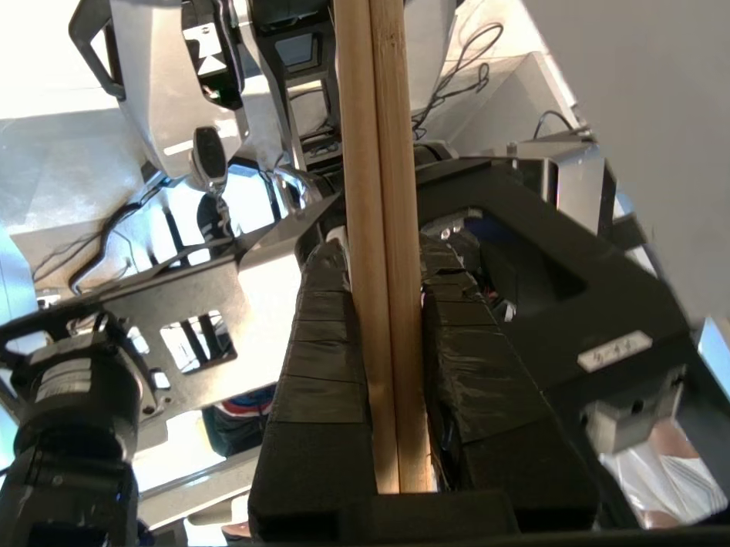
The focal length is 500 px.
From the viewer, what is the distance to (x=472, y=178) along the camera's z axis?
0.429 m

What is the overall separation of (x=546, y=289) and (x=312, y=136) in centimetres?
60.4

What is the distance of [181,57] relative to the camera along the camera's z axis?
676 mm

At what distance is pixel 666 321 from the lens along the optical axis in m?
0.262

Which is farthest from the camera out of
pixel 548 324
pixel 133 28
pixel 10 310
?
pixel 10 310

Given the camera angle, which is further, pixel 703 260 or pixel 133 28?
pixel 133 28

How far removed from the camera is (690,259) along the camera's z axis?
0.133m

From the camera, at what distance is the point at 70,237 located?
139.9 cm

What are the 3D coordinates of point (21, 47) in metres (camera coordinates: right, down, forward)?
(-0.583, -0.384, 0.821)

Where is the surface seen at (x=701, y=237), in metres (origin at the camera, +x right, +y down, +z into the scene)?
(0.084, -0.009, 0.129)

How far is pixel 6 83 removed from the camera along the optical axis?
0.873 metres

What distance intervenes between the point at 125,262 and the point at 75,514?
4.873ft

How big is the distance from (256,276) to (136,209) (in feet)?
3.733

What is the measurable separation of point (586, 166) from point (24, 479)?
48.5 centimetres

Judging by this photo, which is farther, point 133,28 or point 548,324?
point 133,28

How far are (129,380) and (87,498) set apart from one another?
0.342 ft

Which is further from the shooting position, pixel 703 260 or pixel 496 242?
pixel 496 242

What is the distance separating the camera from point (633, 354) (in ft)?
0.831

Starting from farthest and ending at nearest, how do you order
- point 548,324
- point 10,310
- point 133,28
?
point 10,310, point 133,28, point 548,324

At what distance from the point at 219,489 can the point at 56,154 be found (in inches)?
32.02

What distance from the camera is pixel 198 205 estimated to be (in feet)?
4.881

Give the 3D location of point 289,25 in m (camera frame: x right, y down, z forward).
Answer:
(-0.109, -0.351, 0.709)

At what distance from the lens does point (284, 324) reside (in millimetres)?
448
